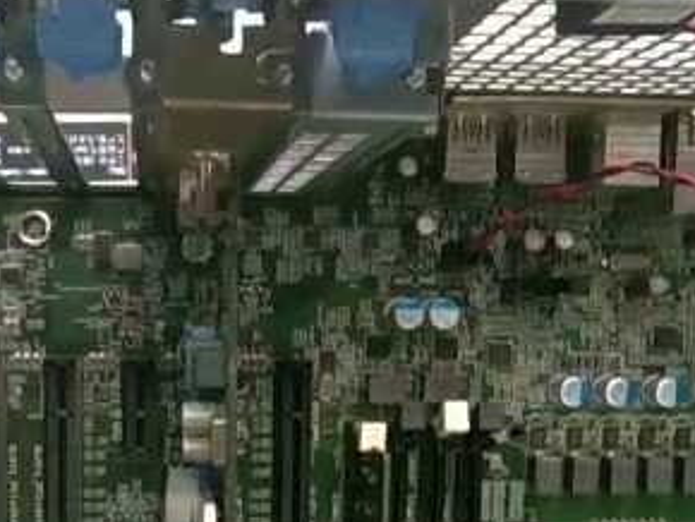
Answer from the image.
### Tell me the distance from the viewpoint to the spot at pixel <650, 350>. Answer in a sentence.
From the viewpoint of this photo, the spot at pixel <650, 350> is 27.7 cm away.

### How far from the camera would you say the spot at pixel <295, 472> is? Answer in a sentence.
Relative to the camera, the spot at pixel <295, 472> sits at a depth of 25.3 cm.

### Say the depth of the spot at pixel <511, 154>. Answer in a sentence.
The camera's distance to the spot at pixel <511, 154> comes out to 26.1 cm.

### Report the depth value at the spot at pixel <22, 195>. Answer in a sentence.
The spot at pixel <22, 195> sits 24.4 cm from the camera.

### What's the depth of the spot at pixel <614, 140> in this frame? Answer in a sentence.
The distance between the lens and the spot at pixel <614, 140> is 24.6 cm.

